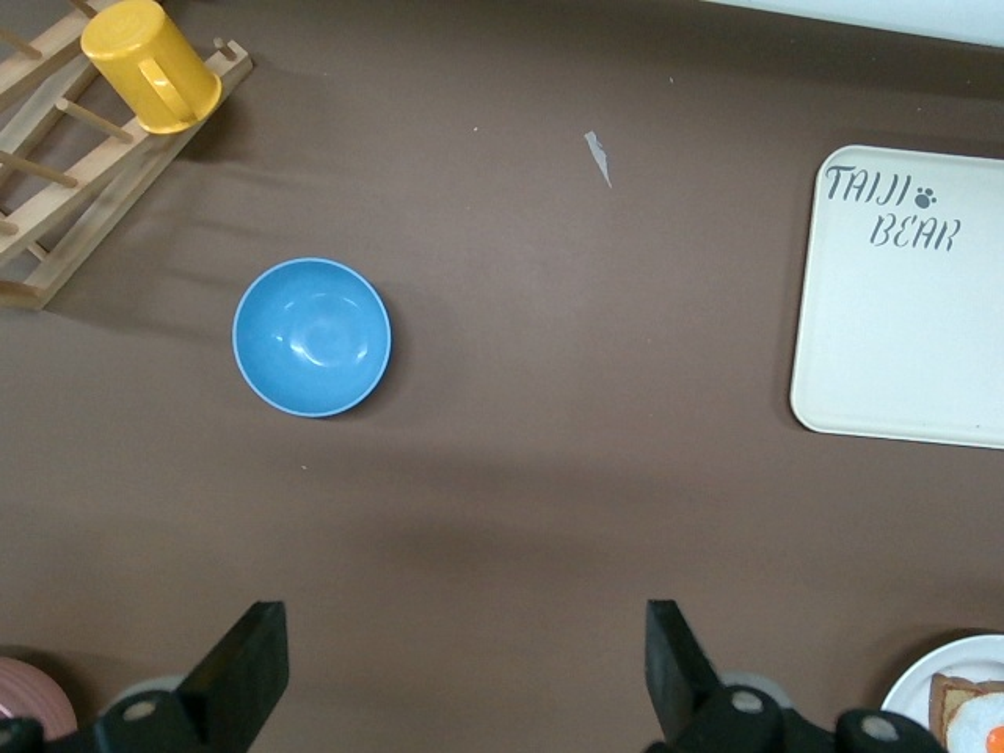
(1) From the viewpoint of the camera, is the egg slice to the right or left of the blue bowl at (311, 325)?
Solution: right
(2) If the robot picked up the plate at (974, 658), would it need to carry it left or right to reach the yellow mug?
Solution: left
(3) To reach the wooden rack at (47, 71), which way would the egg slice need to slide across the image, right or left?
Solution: left
